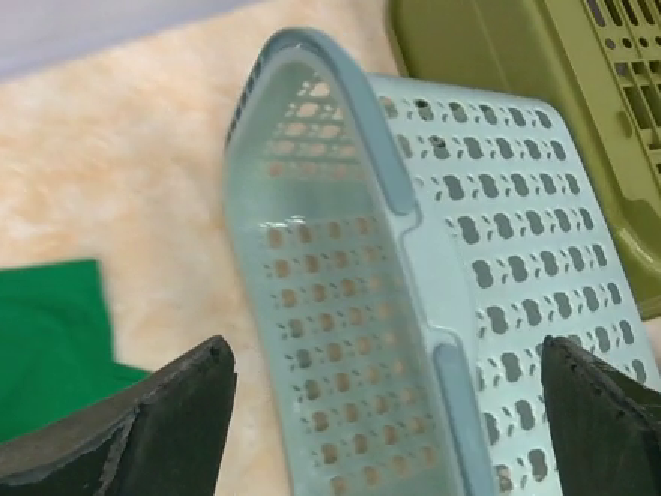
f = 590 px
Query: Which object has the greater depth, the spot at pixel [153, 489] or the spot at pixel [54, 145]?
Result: Of the spot at pixel [153, 489] and the spot at pixel [54, 145], the one farther from the camera is the spot at pixel [54, 145].
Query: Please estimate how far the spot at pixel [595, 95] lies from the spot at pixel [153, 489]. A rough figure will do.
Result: The direct distance between the spot at pixel [595, 95] and the spot at pixel [153, 489] works out to 358 millimeters.
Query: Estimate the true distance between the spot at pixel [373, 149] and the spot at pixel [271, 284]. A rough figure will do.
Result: The vector from the spot at pixel [373, 149] to the spot at pixel [271, 284] has a length of 193 millimeters.
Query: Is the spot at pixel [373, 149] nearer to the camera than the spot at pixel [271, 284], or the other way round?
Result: Of the two, the spot at pixel [271, 284] and the spot at pixel [373, 149], the one nearest the camera is the spot at pixel [373, 149].
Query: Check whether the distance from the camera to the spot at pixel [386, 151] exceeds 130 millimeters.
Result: Yes
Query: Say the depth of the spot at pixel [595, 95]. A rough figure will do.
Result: From where the picture was taken, the spot at pixel [595, 95] is about 363 millimeters away.
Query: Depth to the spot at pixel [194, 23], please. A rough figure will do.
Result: The distance between the lens and the spot at pixel [194, 23] is 480 millimeters.
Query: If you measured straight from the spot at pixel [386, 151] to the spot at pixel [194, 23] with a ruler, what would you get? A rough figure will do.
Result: The distance of the spot at pixel [386, 151] from the spot at pixel [194, 23] is about 293 millimeters.
